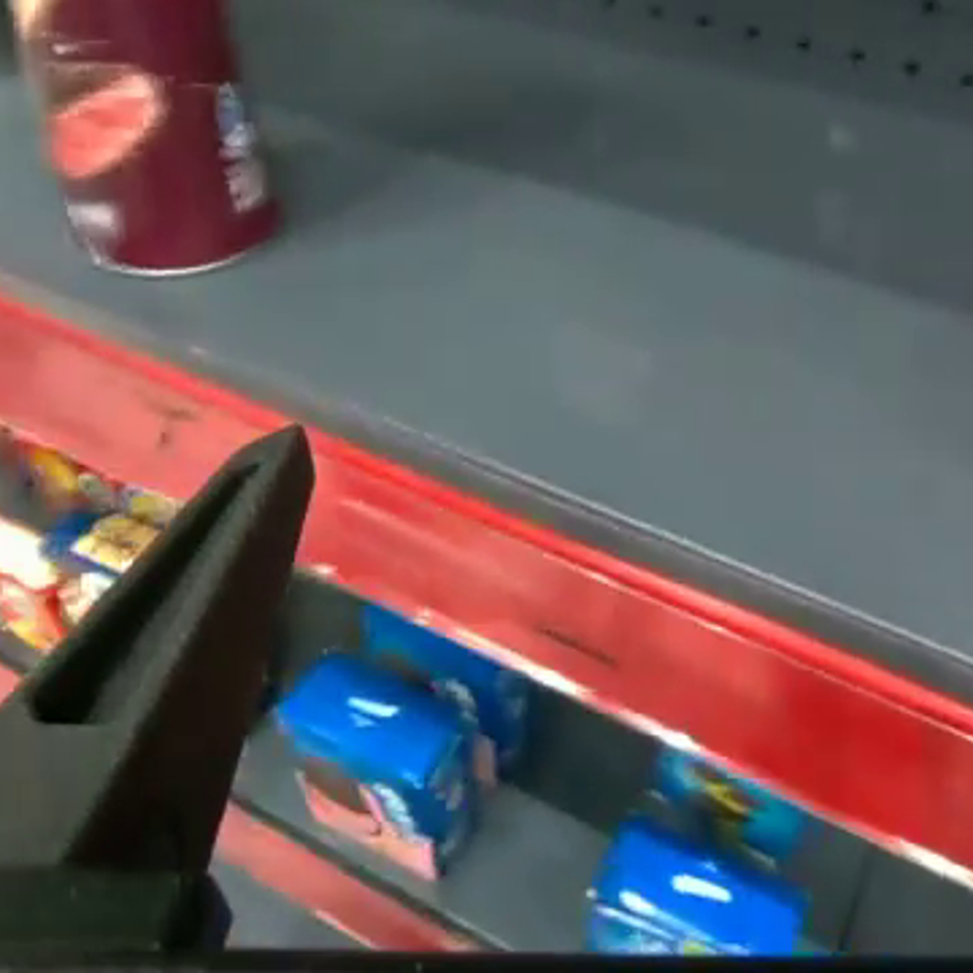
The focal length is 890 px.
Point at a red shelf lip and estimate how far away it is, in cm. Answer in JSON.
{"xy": [355, 906], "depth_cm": 56.7}
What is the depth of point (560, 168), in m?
0.34
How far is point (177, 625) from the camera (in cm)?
8.6
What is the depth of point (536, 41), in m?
0.42
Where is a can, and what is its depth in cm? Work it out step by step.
Pixel: (131, 66)
Edge pixels: (48, 151), (241, 99)
Size in pixels = sqrt((241 - 48)^2 + (151 - 99)^2) = 200 px
Real size: about 5.6 cm
Depth = focal length * real size / size in pixels = 890 * 5.6 / 200 = 24.9 cm
